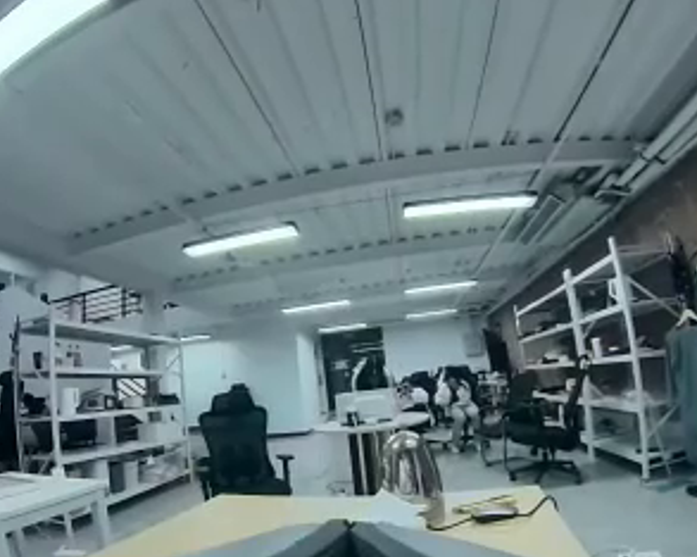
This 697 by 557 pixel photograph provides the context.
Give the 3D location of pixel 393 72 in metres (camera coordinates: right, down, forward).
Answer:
(0.264, -1.258, 2.124)

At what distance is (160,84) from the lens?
1947 millimetres

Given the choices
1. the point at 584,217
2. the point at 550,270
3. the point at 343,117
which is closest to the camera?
the point at 343,117

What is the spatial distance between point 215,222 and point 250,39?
2.154m

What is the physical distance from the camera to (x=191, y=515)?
83.4 cm

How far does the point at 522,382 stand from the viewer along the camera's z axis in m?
3.329

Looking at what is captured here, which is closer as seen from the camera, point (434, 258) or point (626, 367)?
point (626, 367)

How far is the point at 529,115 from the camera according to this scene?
8.225 ft

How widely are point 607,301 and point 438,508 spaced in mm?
3420

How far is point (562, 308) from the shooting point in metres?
4.186

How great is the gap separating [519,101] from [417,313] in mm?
3200

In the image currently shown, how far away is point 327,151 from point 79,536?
3652 millimetres

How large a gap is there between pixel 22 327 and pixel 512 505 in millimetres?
4021

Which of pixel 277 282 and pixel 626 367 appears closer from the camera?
pixel 626 367

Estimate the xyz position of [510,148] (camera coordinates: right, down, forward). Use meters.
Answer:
(1.312, -1.103, 2.845)

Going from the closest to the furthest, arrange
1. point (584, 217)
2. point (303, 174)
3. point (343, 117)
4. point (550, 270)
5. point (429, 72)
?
point (429, 72), point (343, 117), point (303, 174), point (584, 217), point (550, 270)

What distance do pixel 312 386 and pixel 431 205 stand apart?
3.187 meters

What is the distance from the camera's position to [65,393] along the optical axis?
2.639 metres

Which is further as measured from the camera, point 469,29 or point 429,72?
point 429,72

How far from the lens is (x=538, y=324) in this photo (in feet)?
15.092

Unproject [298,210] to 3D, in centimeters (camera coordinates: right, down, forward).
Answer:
(-49.5, -68.2, 365.0)

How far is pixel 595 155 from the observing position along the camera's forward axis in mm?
2726

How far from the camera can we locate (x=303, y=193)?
3.024 meters
